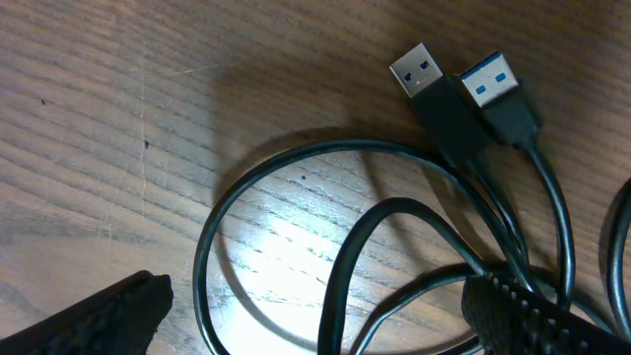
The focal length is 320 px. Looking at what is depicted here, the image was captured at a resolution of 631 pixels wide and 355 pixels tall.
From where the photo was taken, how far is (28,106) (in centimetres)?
11.4

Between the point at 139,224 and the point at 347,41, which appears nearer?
the point at 347,41

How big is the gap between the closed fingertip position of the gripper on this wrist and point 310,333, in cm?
5.5

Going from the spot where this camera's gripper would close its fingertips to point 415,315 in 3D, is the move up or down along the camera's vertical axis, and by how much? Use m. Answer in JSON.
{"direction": "down", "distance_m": 0.024}

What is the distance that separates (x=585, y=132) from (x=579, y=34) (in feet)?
0.107

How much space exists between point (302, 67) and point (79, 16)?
75 millimetres

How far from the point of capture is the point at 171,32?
0.105m

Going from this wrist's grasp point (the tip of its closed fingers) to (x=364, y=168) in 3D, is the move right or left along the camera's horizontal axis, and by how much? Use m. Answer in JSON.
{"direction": "right", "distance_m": 0.018}

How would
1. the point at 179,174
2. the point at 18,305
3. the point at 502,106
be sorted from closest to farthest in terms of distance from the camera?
1. the point at 502,106
2. the point at 179,174
3. the point at 18,305

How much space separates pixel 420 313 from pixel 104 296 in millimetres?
114

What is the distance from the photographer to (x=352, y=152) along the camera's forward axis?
0.374 feet

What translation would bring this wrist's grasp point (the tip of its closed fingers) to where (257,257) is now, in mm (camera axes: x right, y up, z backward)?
(-23, 2, -33)

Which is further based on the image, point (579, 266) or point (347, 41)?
point (579, 266)

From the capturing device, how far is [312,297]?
5.25 inches

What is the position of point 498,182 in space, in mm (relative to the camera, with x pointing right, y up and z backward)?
(65, -2, -115)

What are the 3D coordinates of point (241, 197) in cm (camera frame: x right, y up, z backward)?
(-2.9, -0.7, -12.1)

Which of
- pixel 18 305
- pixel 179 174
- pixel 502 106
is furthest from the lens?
pixel 18 305

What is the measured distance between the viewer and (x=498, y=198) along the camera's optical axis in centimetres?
11.5

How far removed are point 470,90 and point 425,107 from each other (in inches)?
0.55

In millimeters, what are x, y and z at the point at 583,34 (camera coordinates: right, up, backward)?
(84, 46, -100)

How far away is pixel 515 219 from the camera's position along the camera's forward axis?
0.117 m

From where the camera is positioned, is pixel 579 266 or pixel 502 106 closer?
pixel 502 106

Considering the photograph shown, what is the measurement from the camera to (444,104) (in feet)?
0.332

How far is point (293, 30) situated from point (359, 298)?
0.105 metres

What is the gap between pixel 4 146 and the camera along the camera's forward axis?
118 mm

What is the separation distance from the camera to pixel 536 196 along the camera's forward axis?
117 millimetres

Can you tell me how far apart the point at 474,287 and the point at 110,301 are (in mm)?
90
